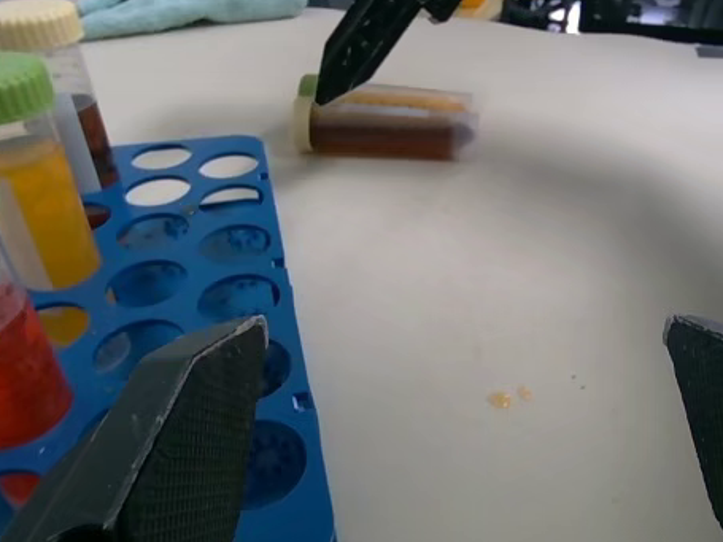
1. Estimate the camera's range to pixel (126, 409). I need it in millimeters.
Roughly 70 millimeters from the viewpoint.
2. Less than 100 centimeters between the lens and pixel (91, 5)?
Yes.
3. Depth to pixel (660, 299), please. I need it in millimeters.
The camera is 275 millimeters from pixel (660, 299).
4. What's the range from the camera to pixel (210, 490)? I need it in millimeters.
Pixel (210, 490) sits about 78 millimeters away.
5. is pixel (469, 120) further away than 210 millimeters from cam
Yes.
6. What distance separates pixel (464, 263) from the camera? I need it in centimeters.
Looks like 30.3 centimeters.
